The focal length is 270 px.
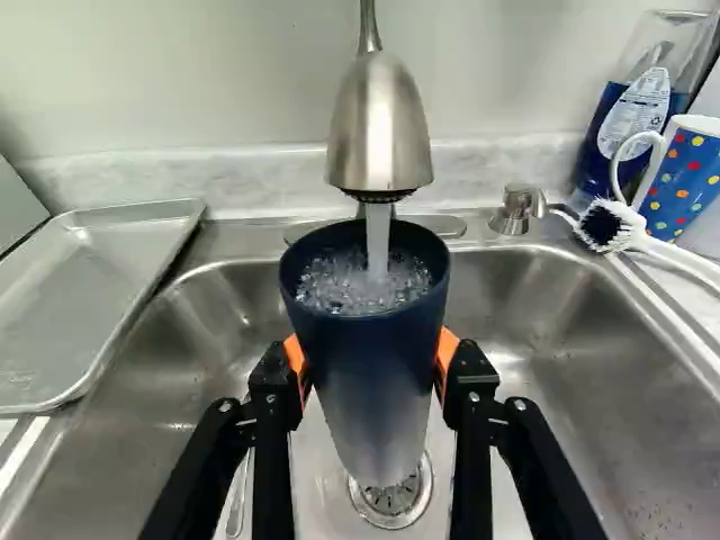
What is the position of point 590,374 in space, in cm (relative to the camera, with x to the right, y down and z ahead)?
(28.2, 12.0, 34.1)

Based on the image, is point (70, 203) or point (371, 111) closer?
point (371, 111)

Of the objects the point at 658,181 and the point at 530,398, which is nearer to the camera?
the point at 658,181

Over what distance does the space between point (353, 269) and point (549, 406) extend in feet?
1.32

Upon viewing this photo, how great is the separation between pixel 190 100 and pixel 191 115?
1.8cm

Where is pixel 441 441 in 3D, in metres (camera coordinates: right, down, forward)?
(0.103, 0.233, 0.388)

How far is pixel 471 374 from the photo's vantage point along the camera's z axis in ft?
0.41

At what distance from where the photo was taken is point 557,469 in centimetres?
9.2

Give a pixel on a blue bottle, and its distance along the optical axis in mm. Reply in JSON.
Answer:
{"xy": [636, 118], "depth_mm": 323}

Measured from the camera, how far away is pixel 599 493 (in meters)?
0.31

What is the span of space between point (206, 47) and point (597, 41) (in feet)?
1.61

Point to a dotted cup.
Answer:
(689, 173)

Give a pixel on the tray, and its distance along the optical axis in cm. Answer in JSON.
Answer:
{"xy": [96, 293], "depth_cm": 30.1}

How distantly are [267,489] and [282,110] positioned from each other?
0.42m

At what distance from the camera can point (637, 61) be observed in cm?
31.9

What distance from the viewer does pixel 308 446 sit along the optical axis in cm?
38.5

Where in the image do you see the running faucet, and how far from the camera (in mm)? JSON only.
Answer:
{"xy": [381, 125], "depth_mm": 115}

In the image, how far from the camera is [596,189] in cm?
38.3

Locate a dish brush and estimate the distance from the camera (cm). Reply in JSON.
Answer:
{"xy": [608, 228], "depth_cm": 32.2}

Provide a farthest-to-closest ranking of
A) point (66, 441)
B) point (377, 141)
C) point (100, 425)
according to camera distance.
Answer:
point (100, 425) > point (66, 441) > point (377, 141)

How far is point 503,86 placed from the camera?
0.36 meters

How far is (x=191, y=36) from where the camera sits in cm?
30.7
